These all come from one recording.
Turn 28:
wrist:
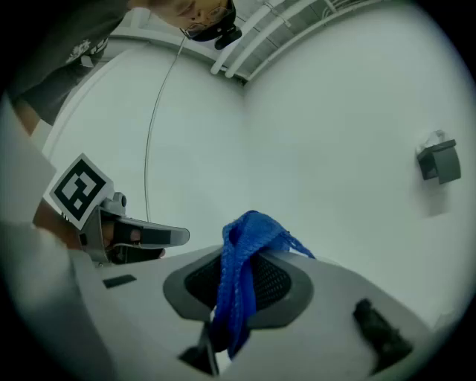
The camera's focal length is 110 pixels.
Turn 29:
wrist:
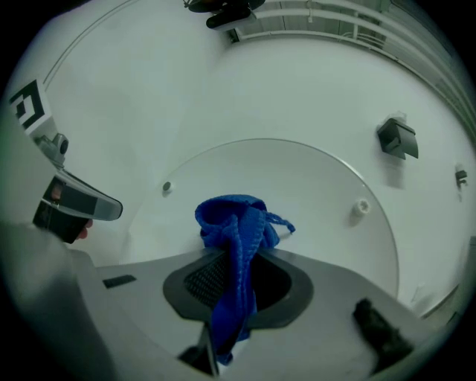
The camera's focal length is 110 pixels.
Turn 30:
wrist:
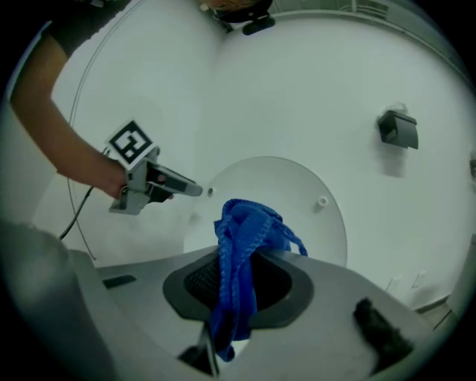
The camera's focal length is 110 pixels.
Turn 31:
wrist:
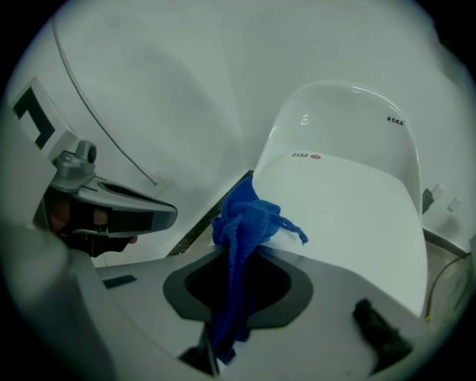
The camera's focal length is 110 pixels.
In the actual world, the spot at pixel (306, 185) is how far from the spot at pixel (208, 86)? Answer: 613 millimetres.
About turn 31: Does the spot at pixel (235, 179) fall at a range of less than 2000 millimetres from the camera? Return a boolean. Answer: True
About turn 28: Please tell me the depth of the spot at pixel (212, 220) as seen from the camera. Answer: 722 millimetres.
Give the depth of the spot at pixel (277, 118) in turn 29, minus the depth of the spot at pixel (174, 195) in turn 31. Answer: -95 millimetres.
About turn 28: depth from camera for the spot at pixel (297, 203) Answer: 584 millimetres.
